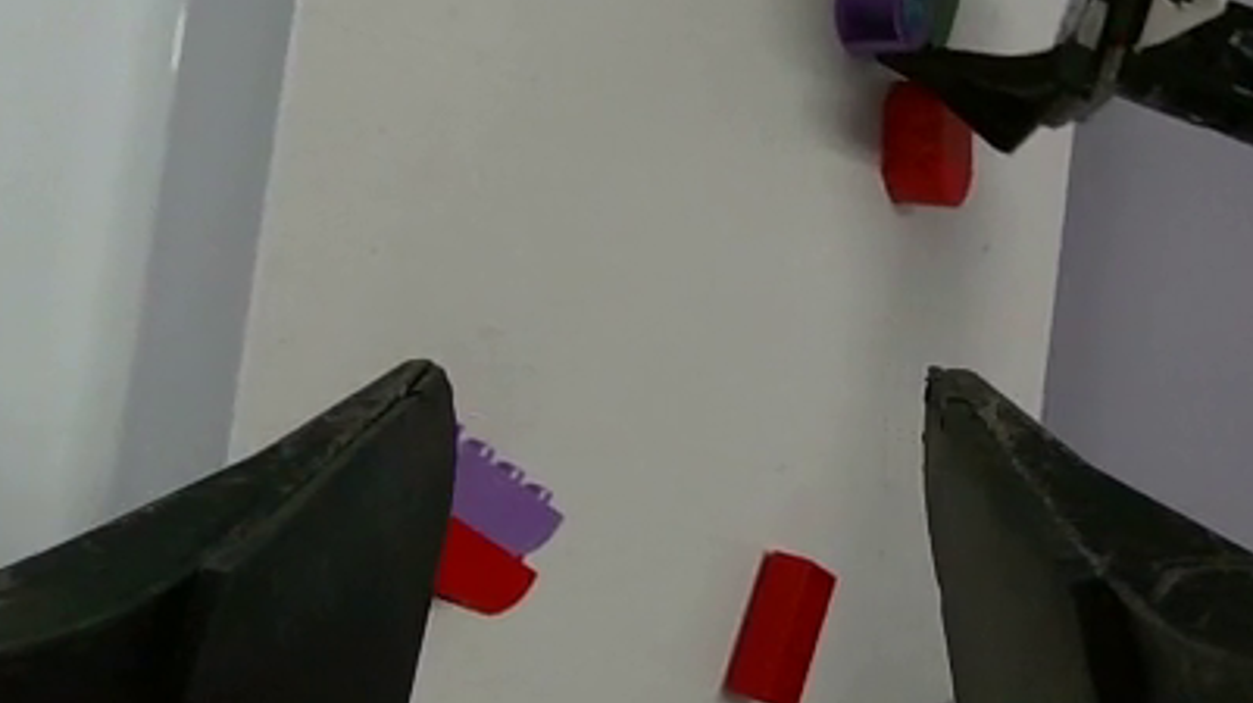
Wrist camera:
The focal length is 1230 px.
Query: Is the red lego at (792, 588) less than 1.6cm wide?
Result: no
Query: What horizontal direction, left or right, takes the white tray at (70, 54) to the red lego at (792, 588) in this picture?
Result: right
Query: Relative to where the red lego at (792, 588) is in the frame, is the white tray at (70, 54) up or down?
Result: up
Query: If the white tray at (70, 54) were pushed to the red lego at (792, 588), would it move closer to the viewer or farther from the viewer?
Result: farther
